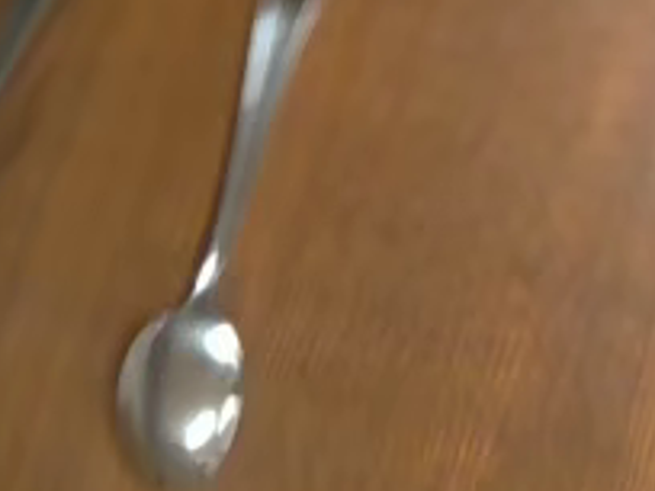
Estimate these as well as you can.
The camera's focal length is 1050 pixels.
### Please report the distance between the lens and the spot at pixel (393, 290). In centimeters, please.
Depth: 34 centimeters.

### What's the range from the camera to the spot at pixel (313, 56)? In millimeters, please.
Roughly 343 millimeters from the viewpoint.

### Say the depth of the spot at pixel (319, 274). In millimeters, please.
The spot at pixel (319, 274) sits about 343 millimeters away.

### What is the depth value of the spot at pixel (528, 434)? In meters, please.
Close to 0.33 meters.

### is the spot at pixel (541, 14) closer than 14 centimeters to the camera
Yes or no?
No.

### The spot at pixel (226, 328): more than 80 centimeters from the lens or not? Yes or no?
No.

